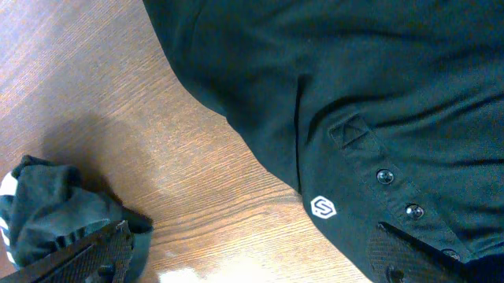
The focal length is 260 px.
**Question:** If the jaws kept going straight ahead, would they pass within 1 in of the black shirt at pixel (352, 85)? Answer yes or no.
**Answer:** no

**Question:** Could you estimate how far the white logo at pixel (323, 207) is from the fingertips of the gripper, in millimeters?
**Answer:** 152

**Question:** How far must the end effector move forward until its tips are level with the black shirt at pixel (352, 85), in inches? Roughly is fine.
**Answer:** 5

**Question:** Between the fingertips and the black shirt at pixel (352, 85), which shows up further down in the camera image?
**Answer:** the fingertips

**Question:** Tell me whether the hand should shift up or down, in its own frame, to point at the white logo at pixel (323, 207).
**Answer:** down

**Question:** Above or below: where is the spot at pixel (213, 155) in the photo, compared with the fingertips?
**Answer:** above

